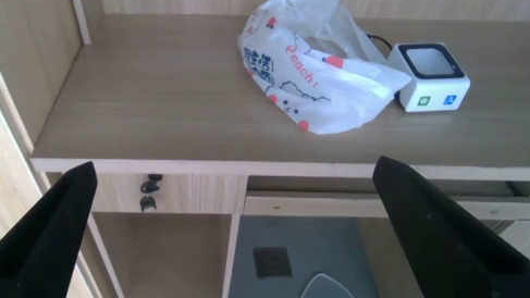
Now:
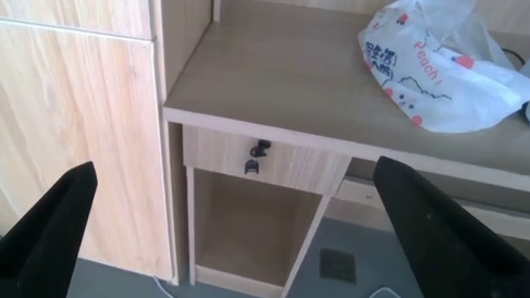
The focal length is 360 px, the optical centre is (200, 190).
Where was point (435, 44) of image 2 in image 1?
[305, 46]
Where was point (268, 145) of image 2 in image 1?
[159, 177]
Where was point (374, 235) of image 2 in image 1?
[302, 223]
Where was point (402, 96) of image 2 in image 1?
[285, 101]
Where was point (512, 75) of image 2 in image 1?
[379, 69]
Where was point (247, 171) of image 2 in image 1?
[143, 208]
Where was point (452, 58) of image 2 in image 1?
[322, 59]
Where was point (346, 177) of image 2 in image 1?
[249, 194]
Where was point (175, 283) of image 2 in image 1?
out of view
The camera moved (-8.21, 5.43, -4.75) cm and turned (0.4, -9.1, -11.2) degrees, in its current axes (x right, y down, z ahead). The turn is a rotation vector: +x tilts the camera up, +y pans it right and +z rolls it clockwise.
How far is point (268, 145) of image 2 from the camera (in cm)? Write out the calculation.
In image 1: (159, 177)
Lens distortion: small
With the camera's turn undone = (159, 177) rotated by (-0.4, 9.1, 11.2) degrees = (219, 177)
Disparity in x = 219 - 268 = -49 px
Pixels from centre = 219 - 200 = 19 px
Depth = (focal length × move right - pixels from centre × move ahead) / disparity = (360 × (-8.21) - 19 × (-4.75)) / (-49) = (-2955.6 - (-90.25)) / (-49) = -2865.35 / (-49) = 58.5 cm
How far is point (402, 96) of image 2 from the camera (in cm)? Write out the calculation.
In image 1: (285, 101)
Lens distortion: small
With the camera's turn undone = (285, 101) rotated by (-0.4, 9.1, 11.2) degrees = (364, 124)
Disparity in x = 364 - 402 = -38 px
Pixels from centre = 364 - 200 = 164 px
Depth = (focal length × move right - pixels from centre × move ahead) / disparity = (360 × (-8.21) - 164 × (-4.75)) / (-38) = (-2955.6 - (-779)) / (-38) = -2176.6 / (-38) = 57.3 cm
